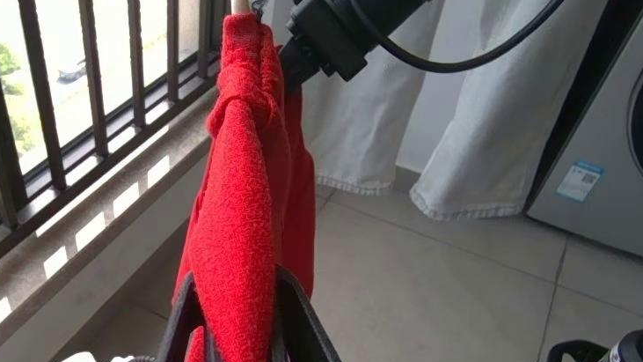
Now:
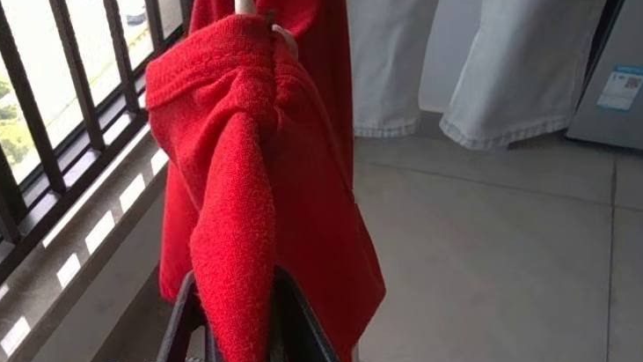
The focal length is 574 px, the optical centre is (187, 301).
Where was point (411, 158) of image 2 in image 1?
[386, 211]
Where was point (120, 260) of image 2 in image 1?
[104, 259]
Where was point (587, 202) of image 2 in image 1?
[534, 277]
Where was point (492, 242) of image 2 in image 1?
[444, 299]
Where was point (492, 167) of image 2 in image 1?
[457, 231]
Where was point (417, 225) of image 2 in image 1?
[380, 273]
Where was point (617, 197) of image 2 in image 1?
[561, 278]
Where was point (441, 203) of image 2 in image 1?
[405, 256]
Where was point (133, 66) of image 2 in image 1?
[145, 83]
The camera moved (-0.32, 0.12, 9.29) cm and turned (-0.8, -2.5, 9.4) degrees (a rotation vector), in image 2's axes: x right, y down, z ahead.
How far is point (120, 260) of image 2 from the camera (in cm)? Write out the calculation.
Same point in image 1: (104, 259)
Lens distortion: small
Corrected for the turn = (104, 259) rotated by (0.8, 2.5, -9.4) degrees = (123, 263)
Disparity in x = 123 - 120 = 3 px, too small to triangulate
Depth by eye ≈ 101.6 cm
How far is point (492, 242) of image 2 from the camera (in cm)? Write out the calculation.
Same point in image 1: (444, 299)
Lens distortion: small
Corrected for the turn = (444, 299) rotated by (0.8, 2.5, -9.4) degrees = (470, 246)
Disparity in x = 470 - 492 = -22 px
Pixels from centre = 470 - 187 = 283 px
Depth = (focal length × move right - pixels from centre × move ahead) / disparity = (574 × (-0.32) - 283 × 9.29) / (-22) = (-183.68 - 2629.07) / (-22) = -2812.75 / (-22) = 127.9 cm
